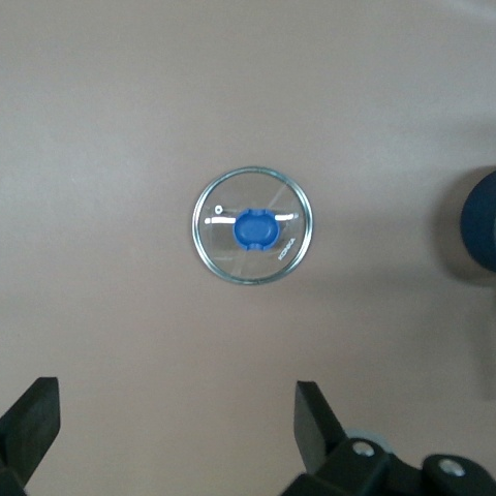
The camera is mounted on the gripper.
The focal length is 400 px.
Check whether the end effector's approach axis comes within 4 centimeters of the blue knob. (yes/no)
no
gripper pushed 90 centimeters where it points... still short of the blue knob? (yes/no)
no
